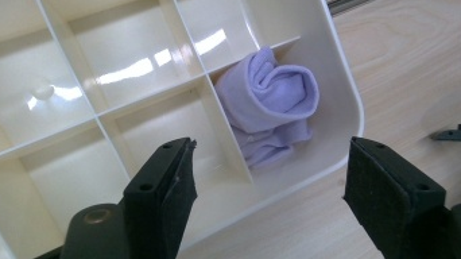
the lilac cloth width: 52 millimeters
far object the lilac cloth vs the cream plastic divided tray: The cream plastic divided tray
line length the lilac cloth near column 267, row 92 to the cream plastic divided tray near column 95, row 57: 111 millimeters
